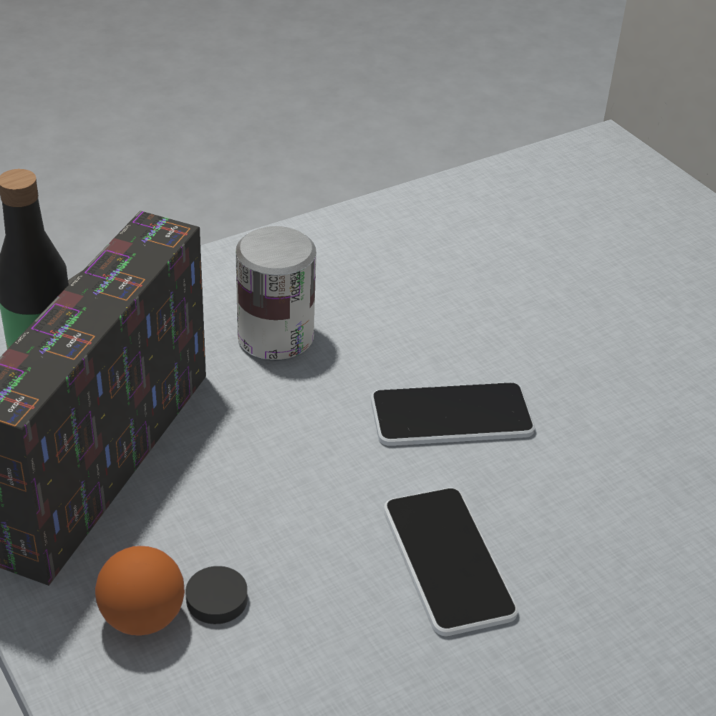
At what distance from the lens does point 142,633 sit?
967 millimetres

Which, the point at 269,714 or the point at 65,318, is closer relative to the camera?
the point at 269,714

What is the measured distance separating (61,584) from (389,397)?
34.5cm

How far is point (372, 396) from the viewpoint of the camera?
1.20 m

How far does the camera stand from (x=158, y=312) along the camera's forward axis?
3.531 feet

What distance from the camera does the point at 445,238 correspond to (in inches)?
55.41

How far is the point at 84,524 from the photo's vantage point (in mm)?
1053

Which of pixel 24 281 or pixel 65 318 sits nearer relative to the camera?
pixel 65 318

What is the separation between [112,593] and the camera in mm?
953

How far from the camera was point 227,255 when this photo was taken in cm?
136.6

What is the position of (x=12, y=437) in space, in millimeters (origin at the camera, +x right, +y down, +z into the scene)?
(-245, 57, 922)

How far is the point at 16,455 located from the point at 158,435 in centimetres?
22.7

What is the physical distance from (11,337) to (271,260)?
238 millimetres

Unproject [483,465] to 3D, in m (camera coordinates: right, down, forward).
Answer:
(0.111, 0.094, 1.147)

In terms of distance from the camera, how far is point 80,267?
2.57 meters

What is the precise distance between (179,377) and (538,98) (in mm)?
2195

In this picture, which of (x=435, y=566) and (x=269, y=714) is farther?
(x=435, y=566)
